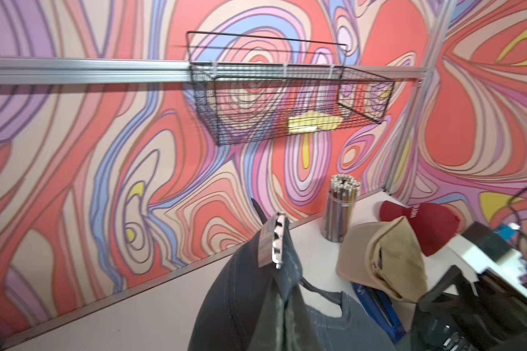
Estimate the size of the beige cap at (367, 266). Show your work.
True size ≈ 23.1 cm
Endpoints: (337, 273), (422, 256)
Size in the image = √((422 − 337)² + (273 − 256)²) = 87 px
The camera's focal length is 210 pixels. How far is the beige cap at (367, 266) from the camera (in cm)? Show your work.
Distance = focal length × true size ÷ size in the image = 210 × 23.1 ÷ 87 = 55.8 cm
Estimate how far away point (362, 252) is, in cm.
56.8
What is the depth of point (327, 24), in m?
0.51
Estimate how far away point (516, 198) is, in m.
0.61
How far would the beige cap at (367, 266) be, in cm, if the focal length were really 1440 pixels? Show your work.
Distance = focal length × true size ÷ size in the image = 1440 × 23.1 ÷ 87 = 382.3 cm
